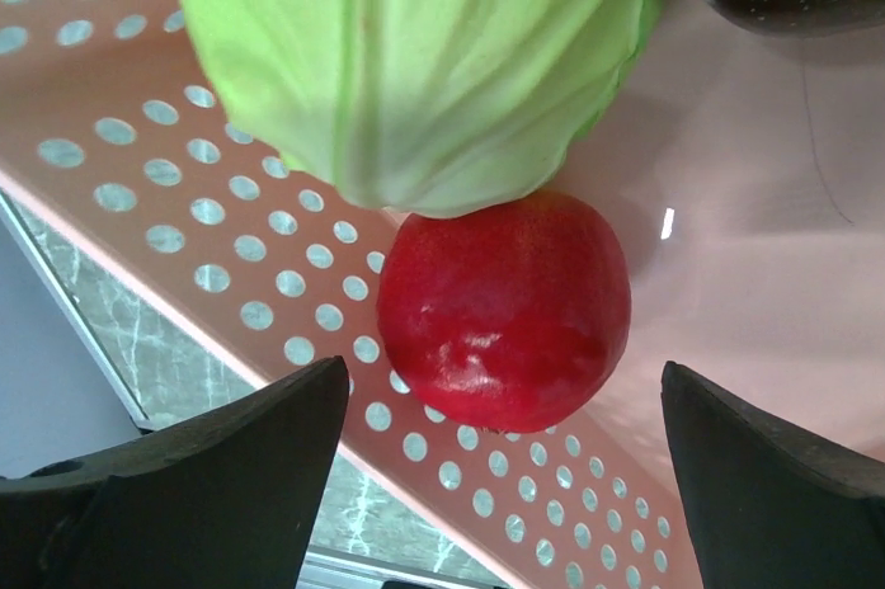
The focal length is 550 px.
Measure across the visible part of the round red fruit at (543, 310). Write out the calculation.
Actual size: about 6.8 cm
Edge pixels: (383, 341), (630, 294)
Size in pixels = sqrt((630 - 383)^2 + (341 - 294)^2) = 251 px
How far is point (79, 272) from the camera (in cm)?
27.1
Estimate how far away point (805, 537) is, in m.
0.073
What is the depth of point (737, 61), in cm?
14.7
